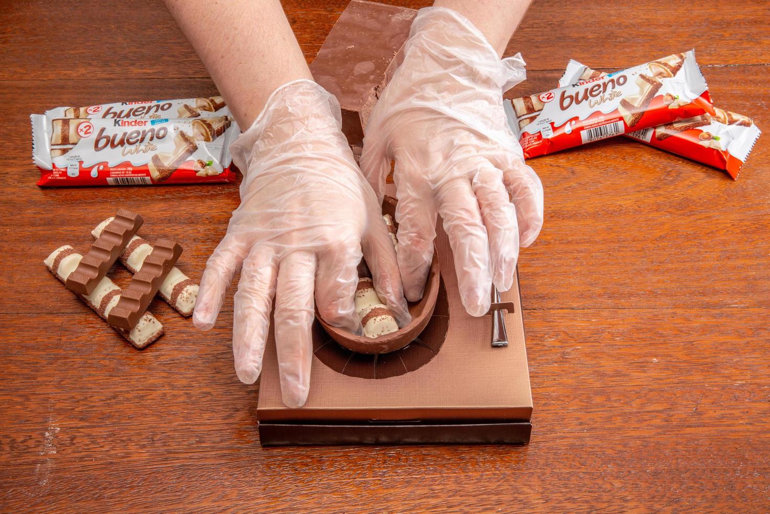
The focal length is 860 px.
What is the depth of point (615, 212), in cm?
60.3
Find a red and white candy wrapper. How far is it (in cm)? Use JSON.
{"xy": [611, 106], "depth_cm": 62.9}
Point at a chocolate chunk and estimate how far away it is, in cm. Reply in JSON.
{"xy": [145, 284], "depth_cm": 55.9}
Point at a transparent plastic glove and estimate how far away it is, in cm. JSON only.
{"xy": [296, 237], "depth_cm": 51.7}
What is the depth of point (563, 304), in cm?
56.3
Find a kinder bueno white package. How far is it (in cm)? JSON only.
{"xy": [132, 151], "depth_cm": 63.3}
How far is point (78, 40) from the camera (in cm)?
72.2
